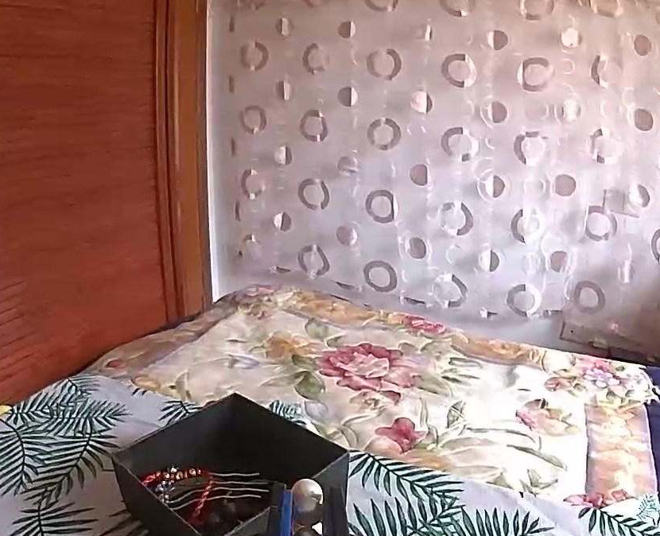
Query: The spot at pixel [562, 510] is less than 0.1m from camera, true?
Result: no
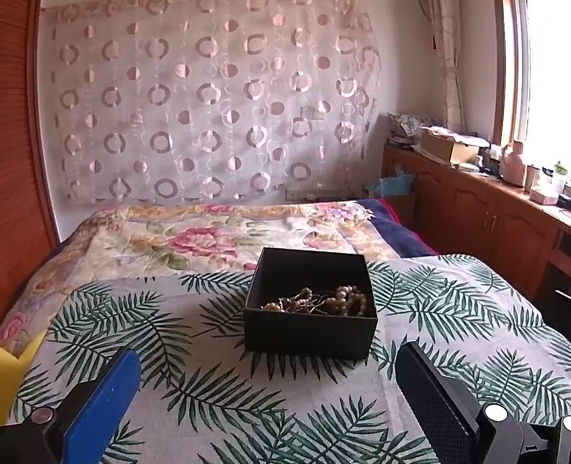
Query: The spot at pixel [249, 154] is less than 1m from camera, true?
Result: no
